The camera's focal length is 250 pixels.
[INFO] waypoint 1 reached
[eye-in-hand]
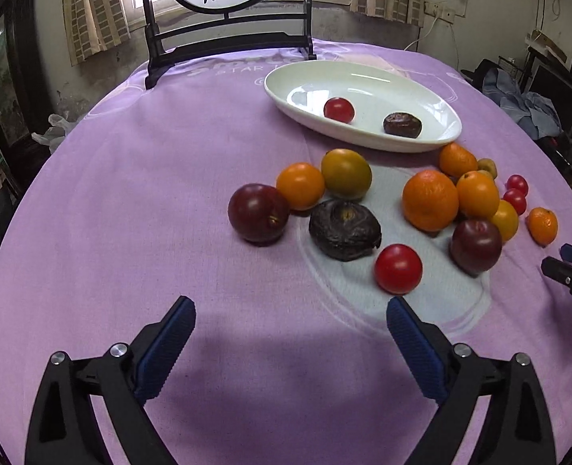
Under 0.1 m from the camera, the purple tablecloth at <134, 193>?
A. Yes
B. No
B. No
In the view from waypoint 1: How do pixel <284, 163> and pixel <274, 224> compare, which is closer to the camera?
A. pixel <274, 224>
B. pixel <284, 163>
A. pixel <274, 224>
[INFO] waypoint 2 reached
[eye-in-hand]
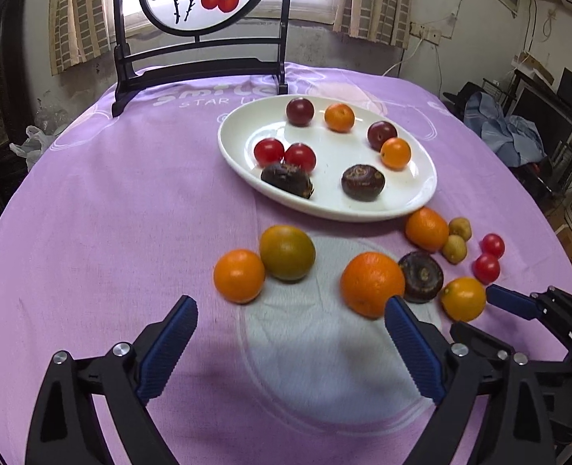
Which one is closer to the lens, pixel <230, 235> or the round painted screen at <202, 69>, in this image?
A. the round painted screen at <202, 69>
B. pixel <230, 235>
B. pixel <230, 235>
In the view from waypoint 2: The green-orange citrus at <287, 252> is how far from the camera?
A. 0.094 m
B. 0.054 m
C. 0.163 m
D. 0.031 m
C. 0.163 m
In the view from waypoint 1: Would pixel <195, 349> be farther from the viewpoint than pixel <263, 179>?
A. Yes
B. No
B. No
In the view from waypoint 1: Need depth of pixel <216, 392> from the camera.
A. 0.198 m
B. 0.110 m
B. 0.110 m
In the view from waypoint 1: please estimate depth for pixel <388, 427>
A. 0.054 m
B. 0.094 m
B. 0.094 m
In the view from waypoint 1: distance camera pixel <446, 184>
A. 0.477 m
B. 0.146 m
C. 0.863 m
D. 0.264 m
B. 0.146 m
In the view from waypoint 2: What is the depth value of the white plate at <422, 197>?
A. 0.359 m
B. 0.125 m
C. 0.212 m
C. 0.212 m
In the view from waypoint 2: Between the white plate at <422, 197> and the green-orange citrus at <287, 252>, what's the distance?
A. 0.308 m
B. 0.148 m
B. 0.148 m
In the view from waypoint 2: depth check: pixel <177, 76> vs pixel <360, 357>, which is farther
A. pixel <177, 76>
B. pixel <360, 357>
A. pixel <177, 76>
